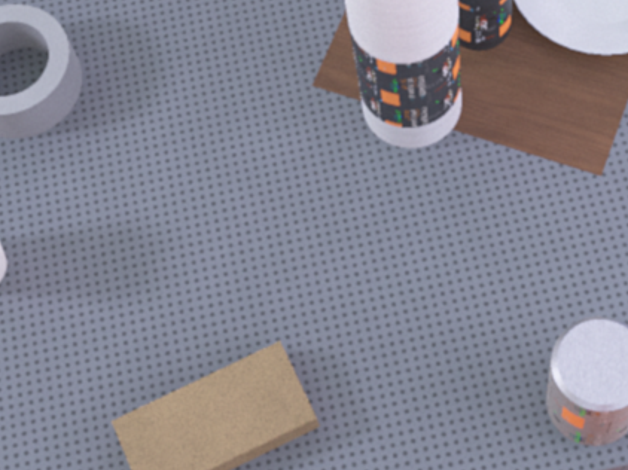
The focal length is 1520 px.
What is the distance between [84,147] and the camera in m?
1.366

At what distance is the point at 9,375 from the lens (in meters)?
1.292

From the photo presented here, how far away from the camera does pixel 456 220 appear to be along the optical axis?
1.302 m

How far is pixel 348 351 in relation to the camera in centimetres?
126.8

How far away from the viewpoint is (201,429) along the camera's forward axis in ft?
4.030

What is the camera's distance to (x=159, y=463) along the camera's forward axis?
48.08 inches

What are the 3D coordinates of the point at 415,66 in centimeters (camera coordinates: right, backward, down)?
(8.1, -119.6, -13.4)

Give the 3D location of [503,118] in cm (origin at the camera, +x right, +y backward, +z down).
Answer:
(16.8, -133.4, -10.3)

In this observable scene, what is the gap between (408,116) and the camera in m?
1.276

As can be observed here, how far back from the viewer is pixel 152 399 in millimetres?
1270

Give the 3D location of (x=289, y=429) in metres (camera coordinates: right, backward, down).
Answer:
(-0.019, -1.221, 0.155)

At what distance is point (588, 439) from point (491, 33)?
0.373 metres

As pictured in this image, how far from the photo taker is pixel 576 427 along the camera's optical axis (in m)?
1.176
